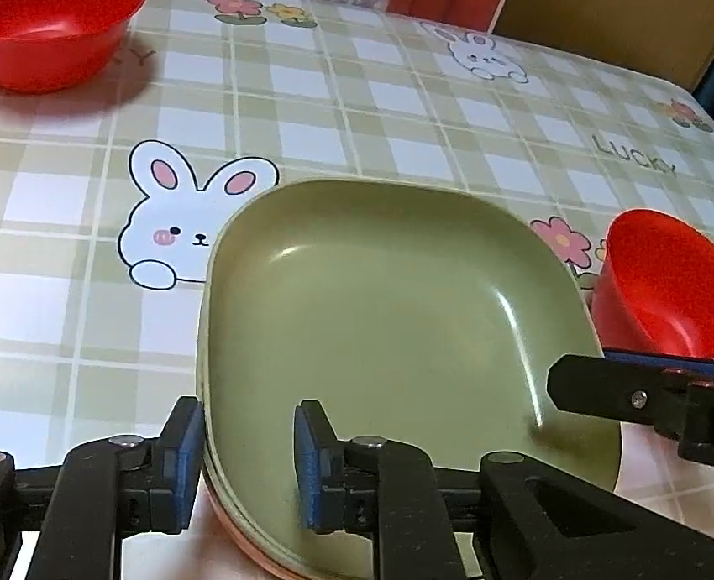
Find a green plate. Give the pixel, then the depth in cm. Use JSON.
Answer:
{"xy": [391, 319], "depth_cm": 22.6}

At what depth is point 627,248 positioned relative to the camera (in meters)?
0.319

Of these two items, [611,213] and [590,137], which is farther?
[590,137]

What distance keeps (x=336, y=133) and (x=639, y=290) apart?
198mm

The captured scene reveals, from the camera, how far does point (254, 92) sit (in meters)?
0.362

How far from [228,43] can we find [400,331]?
0.865ft

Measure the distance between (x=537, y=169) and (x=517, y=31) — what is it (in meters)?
0.268

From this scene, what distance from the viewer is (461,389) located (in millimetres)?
219

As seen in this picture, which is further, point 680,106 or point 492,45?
point 680,106

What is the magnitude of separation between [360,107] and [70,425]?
265 millimetres

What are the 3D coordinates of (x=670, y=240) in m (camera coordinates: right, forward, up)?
(0.180, 0.326, 0.026)

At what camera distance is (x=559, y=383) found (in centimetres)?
21.1

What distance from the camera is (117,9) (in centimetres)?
32.2

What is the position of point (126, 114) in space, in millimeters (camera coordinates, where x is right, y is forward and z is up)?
(-122, 314, 95)

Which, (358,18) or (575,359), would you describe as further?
(358,18)

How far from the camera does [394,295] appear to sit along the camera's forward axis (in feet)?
0.760

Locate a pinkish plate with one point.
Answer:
(257,554)

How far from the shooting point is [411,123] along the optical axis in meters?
0.392

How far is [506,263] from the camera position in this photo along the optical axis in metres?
0.247
